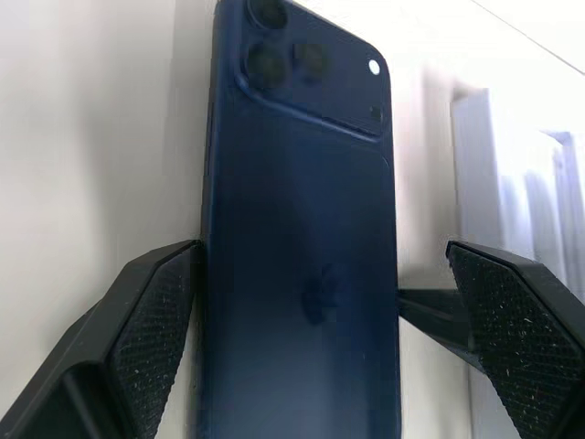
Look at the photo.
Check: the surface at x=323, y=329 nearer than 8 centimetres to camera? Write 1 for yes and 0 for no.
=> 0
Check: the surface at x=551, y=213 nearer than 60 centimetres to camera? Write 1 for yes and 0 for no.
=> 1
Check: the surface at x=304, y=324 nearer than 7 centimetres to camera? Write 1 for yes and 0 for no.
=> 0
